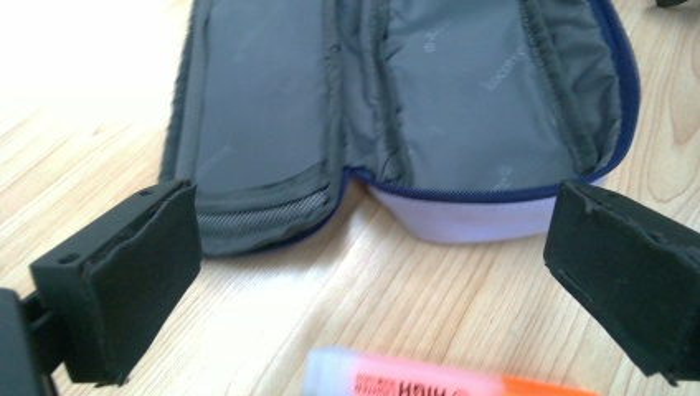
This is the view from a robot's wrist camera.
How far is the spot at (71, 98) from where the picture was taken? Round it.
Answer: 23 centimetres.
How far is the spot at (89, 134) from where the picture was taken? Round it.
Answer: 22 centimetres.
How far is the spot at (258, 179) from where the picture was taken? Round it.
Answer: 17 centimetres.
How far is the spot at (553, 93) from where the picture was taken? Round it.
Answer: 20 centimetres.
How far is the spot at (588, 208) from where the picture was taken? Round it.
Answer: 7 centimetres.
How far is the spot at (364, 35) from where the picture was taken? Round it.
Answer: 23 centimetres.
